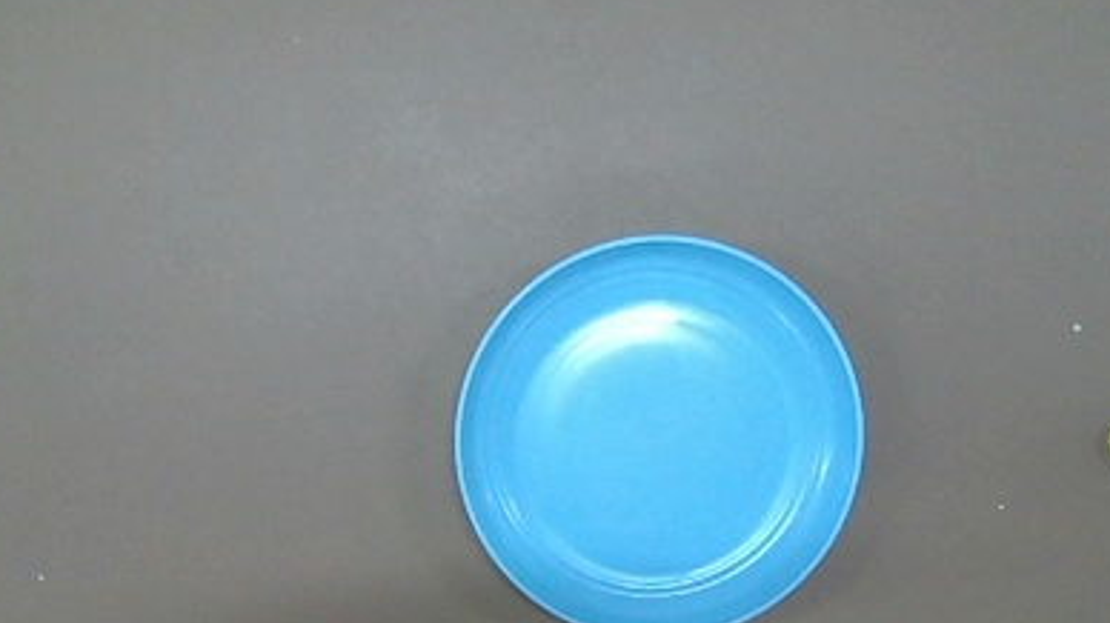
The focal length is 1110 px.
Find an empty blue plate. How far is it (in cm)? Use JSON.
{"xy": [662, 435], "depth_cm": 55.3}
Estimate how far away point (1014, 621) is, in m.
0.567
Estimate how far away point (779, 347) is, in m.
0.542
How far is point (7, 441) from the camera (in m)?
0.566
